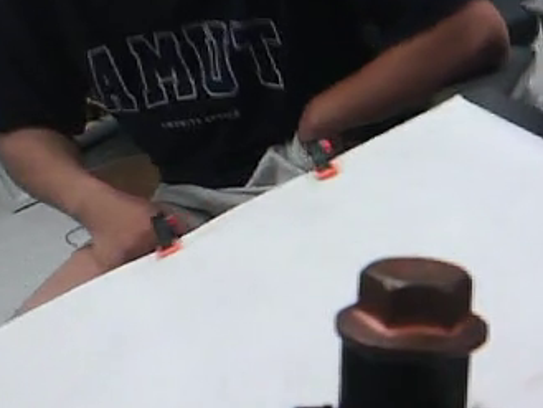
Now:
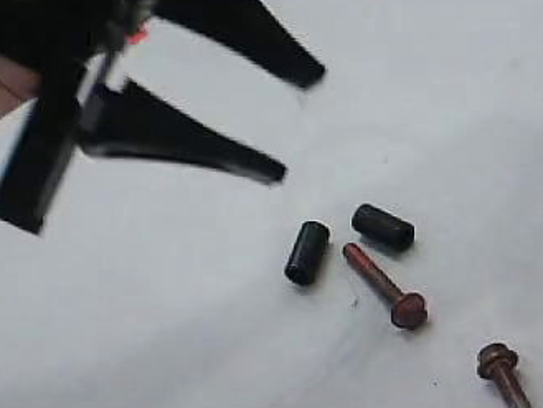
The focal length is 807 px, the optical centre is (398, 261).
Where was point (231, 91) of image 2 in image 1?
[204, 348]
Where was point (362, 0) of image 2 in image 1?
[386, 256]
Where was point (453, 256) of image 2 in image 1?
out of view
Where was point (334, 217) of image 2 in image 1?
out of view
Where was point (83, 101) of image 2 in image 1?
out of view
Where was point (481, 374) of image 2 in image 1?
out of view
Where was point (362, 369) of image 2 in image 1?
out of view
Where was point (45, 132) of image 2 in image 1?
out of view
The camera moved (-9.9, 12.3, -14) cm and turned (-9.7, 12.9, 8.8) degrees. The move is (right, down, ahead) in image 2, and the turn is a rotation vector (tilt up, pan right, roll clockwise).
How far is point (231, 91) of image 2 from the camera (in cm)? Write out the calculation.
Same point in image 1: (204, 348)
Lens distortion: small
Corrected for the turn = (204, 348) rotated by (9.7, -12.9, -8.8) degrees = (6, 258)
Disparity in x = 6 - 231 = -225 px
Pixels from centre = 6 - 398 = -392 px
Depth = (focal length * move right - pixels from centre * move ahead) / disparity = (807 * (-9.9) - (-392) * (-14)) / (-225) = (-7989.3 - 5488) / (-225) = -13477.3 / (-225) = 59.9 cm
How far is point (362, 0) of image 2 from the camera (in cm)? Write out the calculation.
Same point in image 1: (386, 256)
Lens distortion: small
Corrected for the turn = (386, 256) rotated by (9.7, -12.9, -8.8) degrees = (188, 132)
Disparity in x = 188 - 362 = -174 px
Pixels from centre = 188 - 398 = -210 px
Depth = (focal length * move right - pixels from centre * move ahead) / disparity = (807 * (-9.9) - (-210) * (-14)) / (-174) = (-7989.3 - 2940) / (-174) = -10929.3 / (-174) = 62.8 cm
